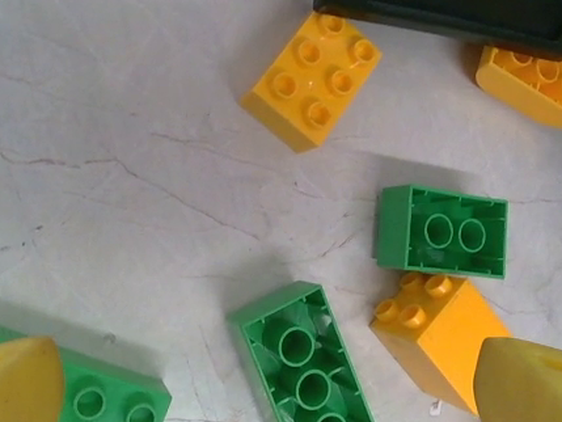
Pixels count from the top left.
1. Which is the more faraway one, point x=397, y=392 or the green brick near x=315, y=396?
point x=397, y=392
2. I need to know if point x=397, y=363 is closer than 88 millimetres to the camera. Yes or no?
no
3. is the camera less than 80 millimetres away from point x=218, y=319
Yes or no?
no
4. I'd like the distance from the camera to point x=308, y=146. Report lengths in millimetres. Roughly is fine. Write numbers in words.
one hundred ninety millimetres
